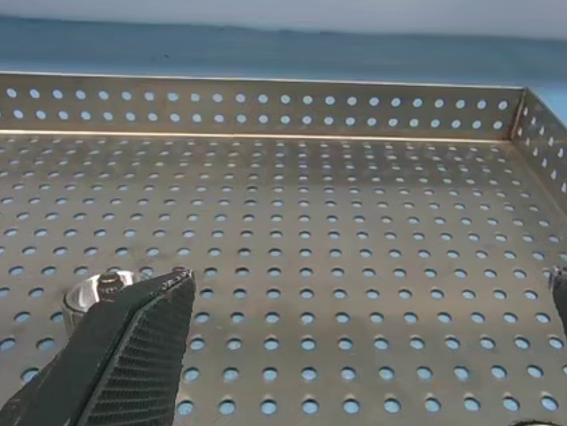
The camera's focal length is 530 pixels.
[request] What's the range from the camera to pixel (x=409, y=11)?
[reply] 55.5 centimeters
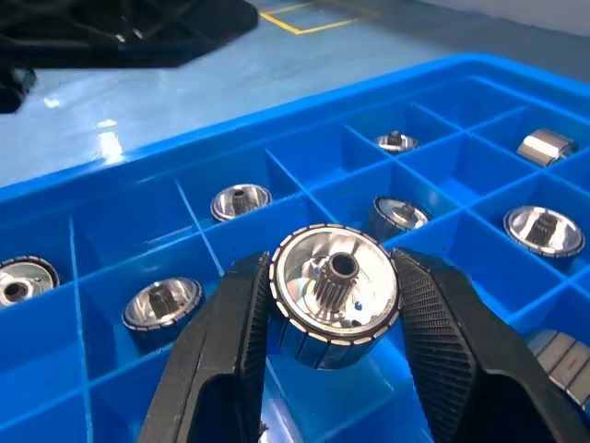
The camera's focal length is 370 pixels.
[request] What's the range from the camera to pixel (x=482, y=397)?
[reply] 6.1 centimeters
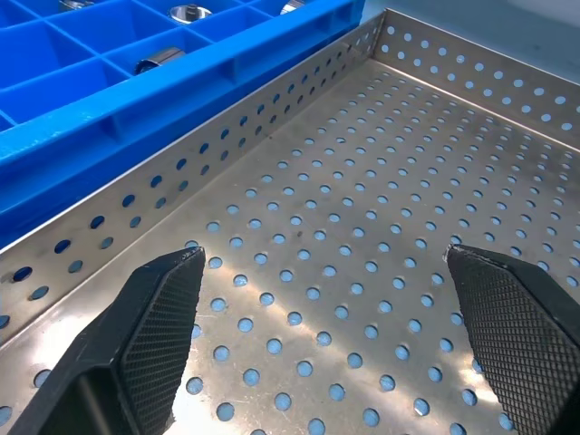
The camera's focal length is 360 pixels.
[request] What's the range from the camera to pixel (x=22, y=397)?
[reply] 14.1 centimeters
